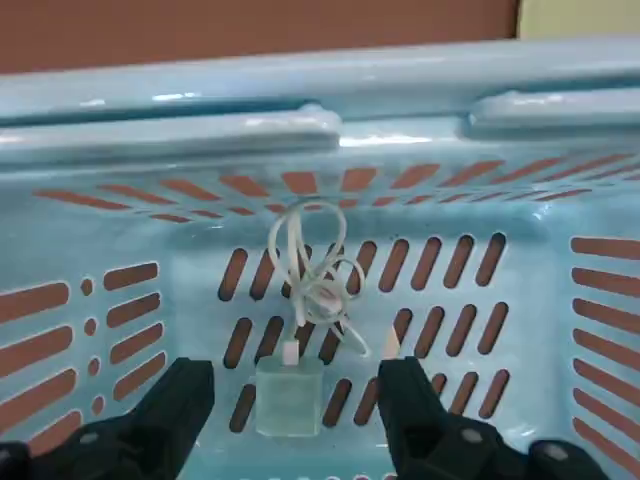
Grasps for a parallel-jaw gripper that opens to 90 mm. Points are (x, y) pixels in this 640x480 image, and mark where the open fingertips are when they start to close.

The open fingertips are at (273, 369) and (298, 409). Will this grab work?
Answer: No

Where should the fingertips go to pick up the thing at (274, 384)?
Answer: [[245, 378], [338, 379]]

